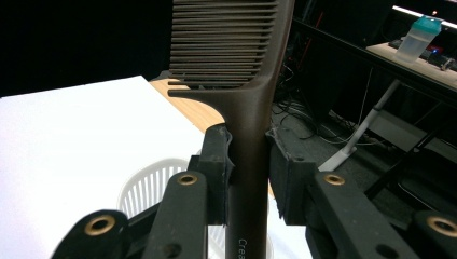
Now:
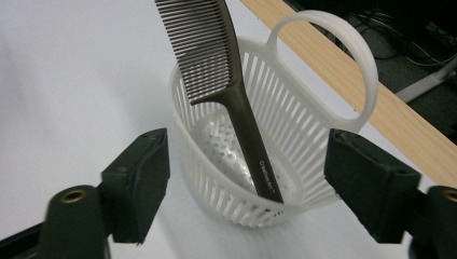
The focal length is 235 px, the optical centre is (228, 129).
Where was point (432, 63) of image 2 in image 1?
[339, 141]
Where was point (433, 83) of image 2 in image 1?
[343, 157]
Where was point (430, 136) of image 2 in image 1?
hidden
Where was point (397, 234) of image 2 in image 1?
on the gripper
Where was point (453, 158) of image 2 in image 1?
hidden
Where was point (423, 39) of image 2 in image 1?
[328, 122]
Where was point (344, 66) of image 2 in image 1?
hidden
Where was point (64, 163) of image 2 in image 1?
out of view
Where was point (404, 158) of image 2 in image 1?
hidden
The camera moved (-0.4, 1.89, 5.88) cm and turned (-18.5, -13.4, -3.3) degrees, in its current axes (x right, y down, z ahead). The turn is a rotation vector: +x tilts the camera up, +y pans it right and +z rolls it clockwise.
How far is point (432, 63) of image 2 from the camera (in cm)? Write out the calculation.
Same point in image 1: (339, 141)
Lens distortion: small
Corrected for the turn = (339, 141) rotated by (18.5, 13.4, 3.3) degrees = (424, 68)
Disparity in x = 424 - 432 = -8 px, too small to triangulate
Depth ~ 131.8 cm
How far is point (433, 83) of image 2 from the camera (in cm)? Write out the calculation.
Same point in image 1: (343, 157)
Lens distortion: small
Corrected for the turn = (343, 157) rotated by (18.5, 13.4, 3.3) degrees = (424, 88)
Disparity in x = 424 - 433 = -9 px, too small to triangulate
Depth ~ 123.0 cm
